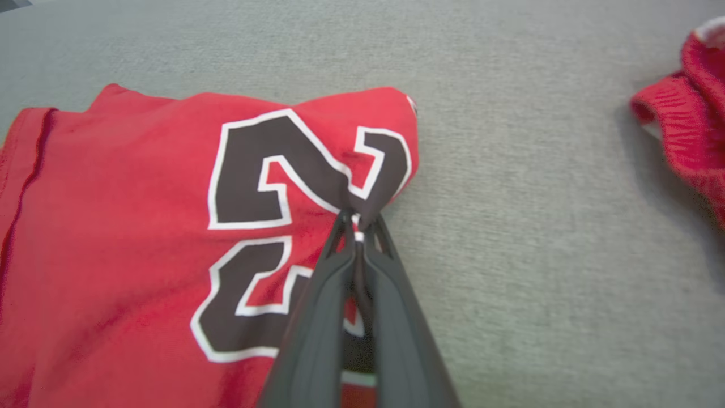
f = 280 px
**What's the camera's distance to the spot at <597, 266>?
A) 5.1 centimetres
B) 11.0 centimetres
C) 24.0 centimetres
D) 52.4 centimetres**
B

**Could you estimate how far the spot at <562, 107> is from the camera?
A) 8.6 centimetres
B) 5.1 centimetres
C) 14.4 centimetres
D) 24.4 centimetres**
C

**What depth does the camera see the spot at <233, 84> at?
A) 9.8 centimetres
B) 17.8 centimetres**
B

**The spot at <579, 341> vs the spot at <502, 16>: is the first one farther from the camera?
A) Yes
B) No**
B

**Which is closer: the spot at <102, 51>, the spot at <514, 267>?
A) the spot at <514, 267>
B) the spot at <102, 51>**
A

